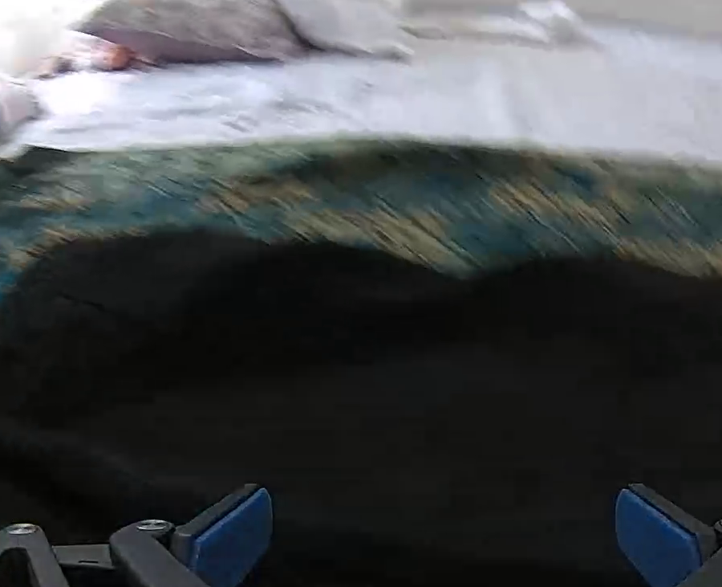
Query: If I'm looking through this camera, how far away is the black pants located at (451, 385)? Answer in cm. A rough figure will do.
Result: 26
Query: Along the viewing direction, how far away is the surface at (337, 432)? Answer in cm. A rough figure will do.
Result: 24
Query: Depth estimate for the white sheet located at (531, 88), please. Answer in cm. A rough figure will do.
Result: 77
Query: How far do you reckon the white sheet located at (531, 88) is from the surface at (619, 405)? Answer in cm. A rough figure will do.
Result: 64
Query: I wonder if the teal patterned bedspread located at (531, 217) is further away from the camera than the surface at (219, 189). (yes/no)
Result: No
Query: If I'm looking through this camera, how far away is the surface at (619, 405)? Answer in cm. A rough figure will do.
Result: 24
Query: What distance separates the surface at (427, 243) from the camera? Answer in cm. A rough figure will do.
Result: 41
